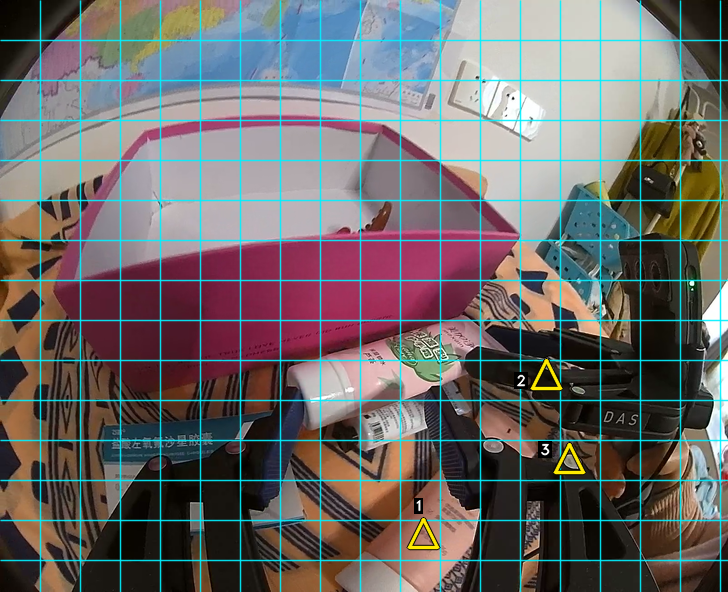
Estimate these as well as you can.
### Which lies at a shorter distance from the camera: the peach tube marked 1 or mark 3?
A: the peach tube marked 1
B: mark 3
B: mark 3

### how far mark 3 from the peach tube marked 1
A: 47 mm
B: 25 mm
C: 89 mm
C: 89 mm

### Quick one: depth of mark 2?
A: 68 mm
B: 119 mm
B: 119 mm

